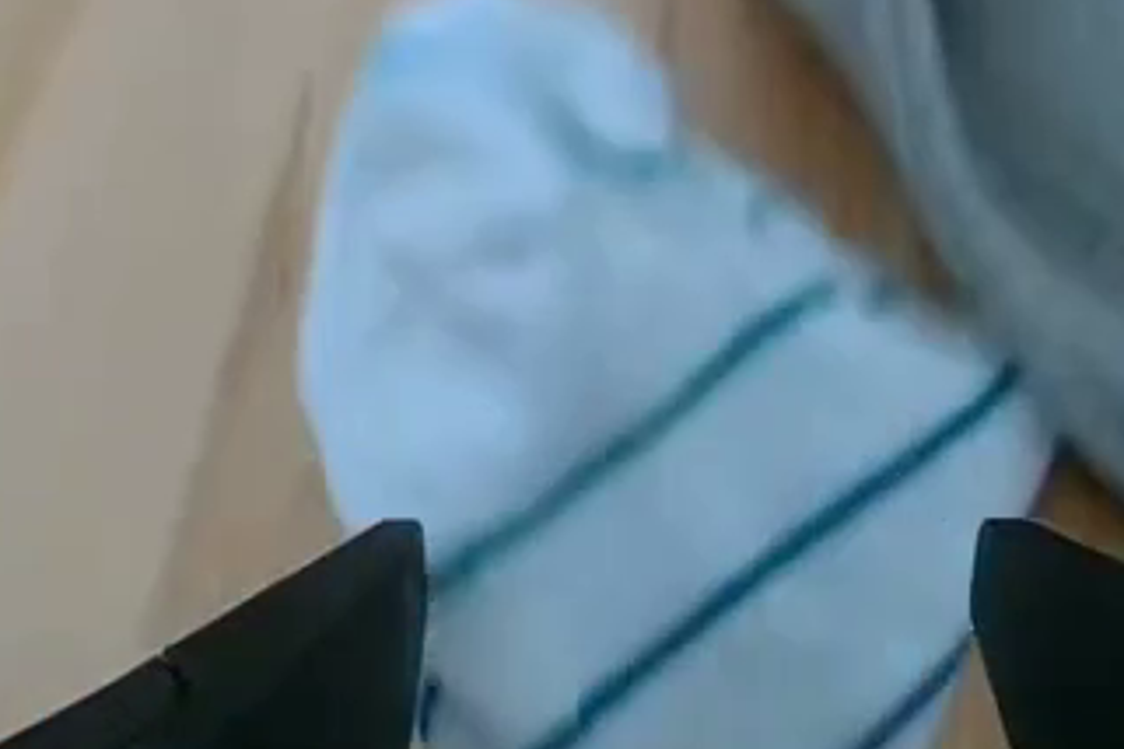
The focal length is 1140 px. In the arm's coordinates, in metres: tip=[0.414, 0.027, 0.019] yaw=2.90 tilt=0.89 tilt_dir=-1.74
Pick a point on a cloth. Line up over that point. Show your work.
Cloth: pixel (702, 453)
Going straight down, the gripper lands at: (720, 617)
Offset right in the picture ≈ -0.001 m
Offset up in the picture ≈ 0.018 m
Picture right, in the arm's axes = (cos(yaw), sin(yaw)) = (cos(2.90), sin(2.90)) = (-0.971, 0.239)
Picture up, in the arm's axes = (-sin(yaw), cos(yaw)) = (-0.239, -0.971)
Move = offset right · picture right + offset up · picture up = -0.001 · (-0.971, 0.239) + 0.018 · (-0.239, -0.971) = (-0.003, -0.018) m
New position = tip + move = (0.414, 0.027) + (-0.003, -0.018) = (0.411, 0.009) m
Distance to move = √((-0.003)² + (-0.018)²) = 0.018 m
Lined up before moving (within 0.02 m)? 0.018 < 0.02, so yes
